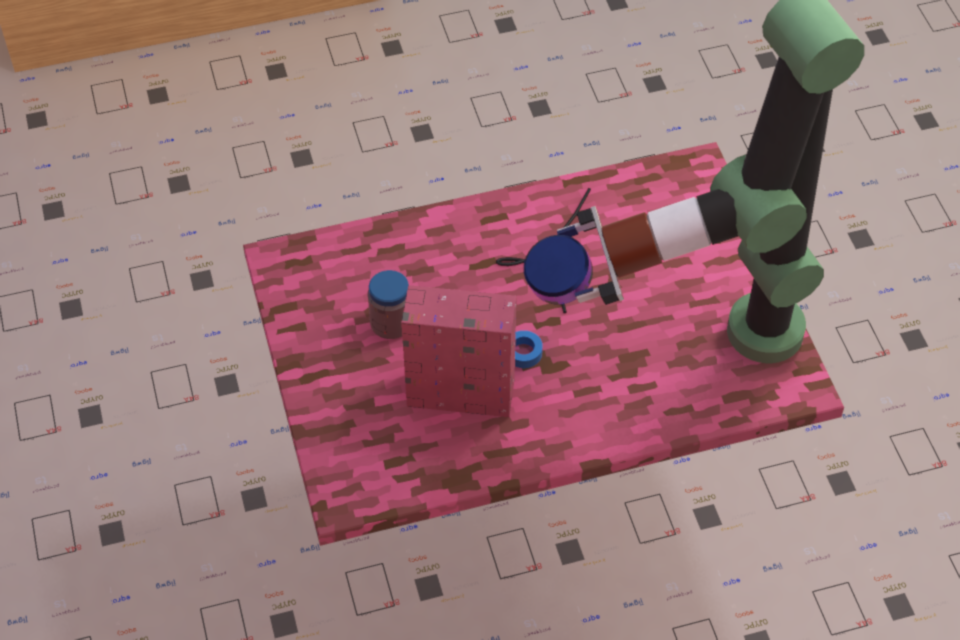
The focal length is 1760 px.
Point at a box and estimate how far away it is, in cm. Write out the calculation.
Location: (459, 350)
Opposite edges: (403, 345), (514, 356)
Span in pixels = √((514 − 403)² + (356 − 345)²) = 112 px
True span ≈ 15.3 cm
Distance from the camera = focal length × true span ÷ span in pixels = 1760 × 15.3 ÷ 112 = 240.4 cm
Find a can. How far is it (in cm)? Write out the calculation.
Location: (558, 269)
Opposite edges: (531, 287), (585, 251)
Span in pixels = √((585 − 531)² + (287 − 251)²) = 65 px
True span ≈ 8.2 cm
Distance from the camera = focal length × true span ÷ span in pixels = 1760 × 8.2 ÷ 65 = 222.0 cm
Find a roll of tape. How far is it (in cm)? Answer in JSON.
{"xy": [532, 342], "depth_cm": 257.8}
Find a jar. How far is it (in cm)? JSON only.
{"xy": [387, 303], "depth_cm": 252.5}
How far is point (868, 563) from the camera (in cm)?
325.3
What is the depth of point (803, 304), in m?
3.603
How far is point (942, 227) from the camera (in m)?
3.722
